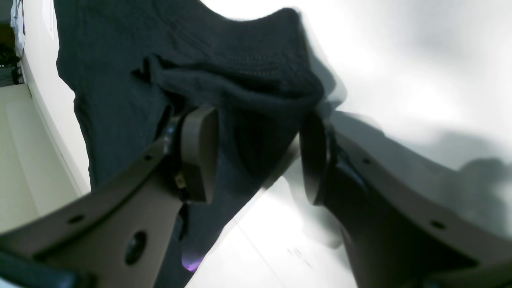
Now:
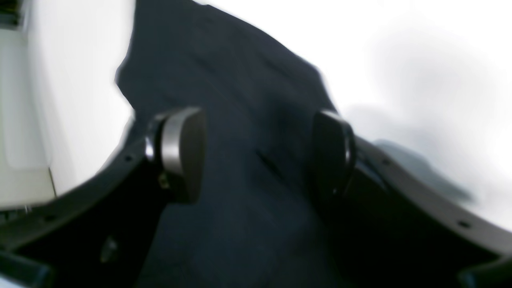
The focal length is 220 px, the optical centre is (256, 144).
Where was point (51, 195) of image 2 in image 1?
hidden
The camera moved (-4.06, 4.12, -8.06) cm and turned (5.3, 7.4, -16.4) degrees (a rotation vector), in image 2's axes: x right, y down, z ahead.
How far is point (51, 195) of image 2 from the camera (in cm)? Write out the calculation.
In image 1: hidden, so can't triangulate
Estimated depth ≈ 63.9 cm
